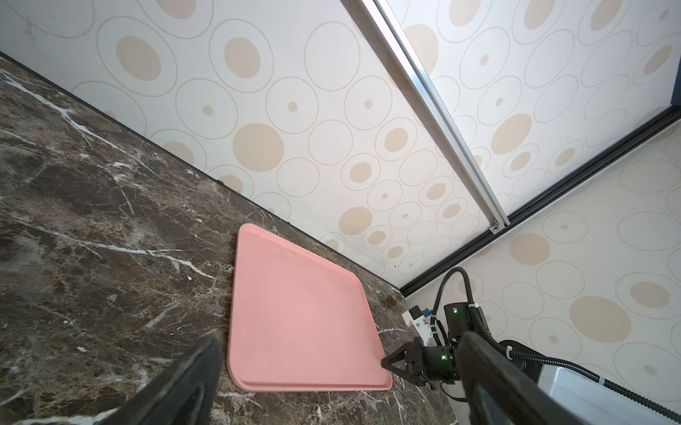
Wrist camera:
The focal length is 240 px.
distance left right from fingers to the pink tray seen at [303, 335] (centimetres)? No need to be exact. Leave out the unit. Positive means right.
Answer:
-6
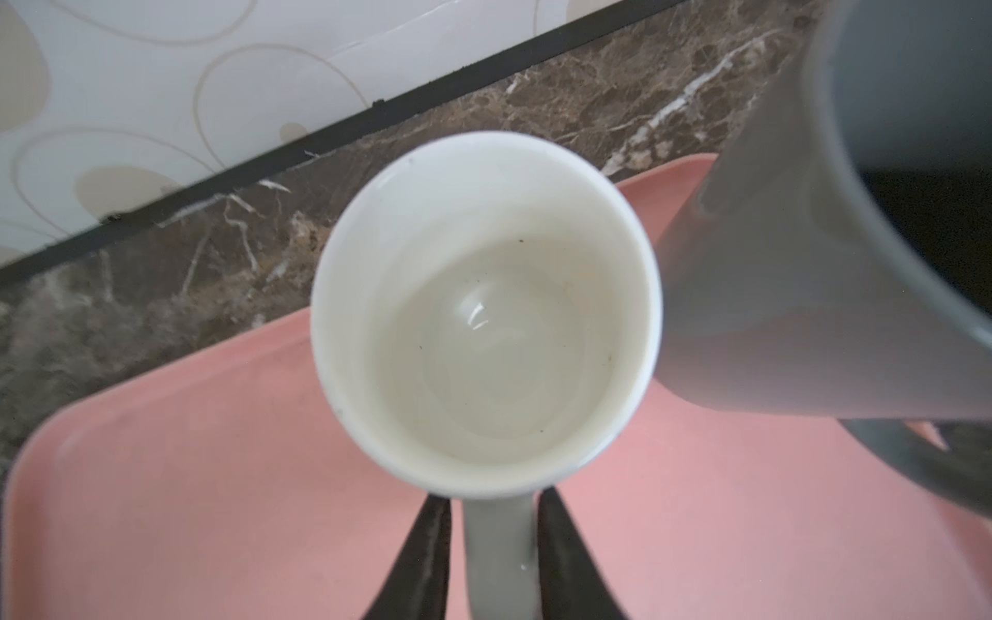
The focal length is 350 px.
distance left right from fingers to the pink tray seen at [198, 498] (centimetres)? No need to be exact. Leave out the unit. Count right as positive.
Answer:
-14
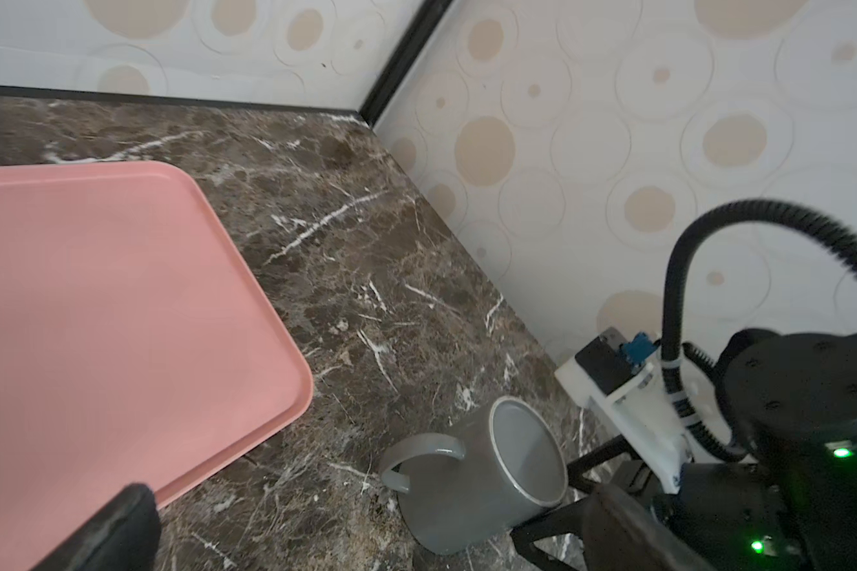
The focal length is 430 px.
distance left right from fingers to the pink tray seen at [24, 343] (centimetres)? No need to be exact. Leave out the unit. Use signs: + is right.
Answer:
-22
